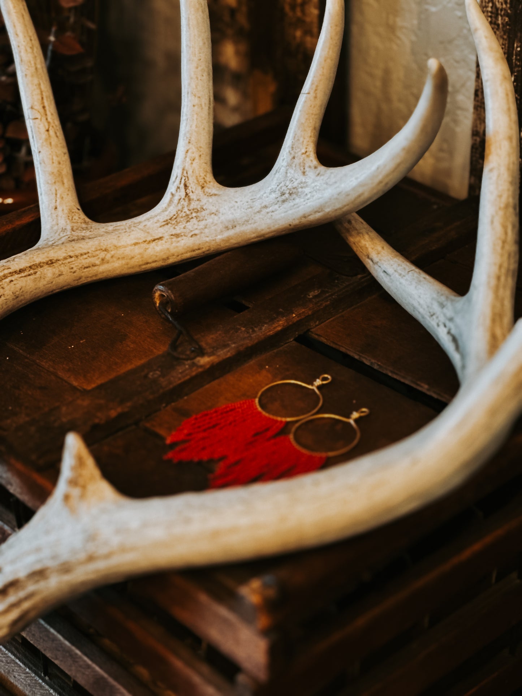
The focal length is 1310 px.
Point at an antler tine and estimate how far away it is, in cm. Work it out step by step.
Pixel: (407, 285)
Opposite edges: (344, 216), (463, 375)
Size in pixels = √((463 - 344)² + (375 - 216)²) = 199 px
Physical size ≈ 12.8 cm
Depth = focal length · physical size / size in pixels = 1310 · 12.8 / 199 = 84.3 cm
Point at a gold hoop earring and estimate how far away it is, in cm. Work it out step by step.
Pixel: (335, 418)
Opposite edges: (292, 442), (369, 413)
Size in pixels = √((369 - 292)² + (442 - 413)²) = 82 px
Physical size ≈ 4.9 cm
Depth = focal length · physical size / size in pixels = 1310 · 4.9 / 82 = 78.3 cm
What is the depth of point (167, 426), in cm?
78.7
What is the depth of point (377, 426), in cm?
78.0
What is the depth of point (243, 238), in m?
0.90
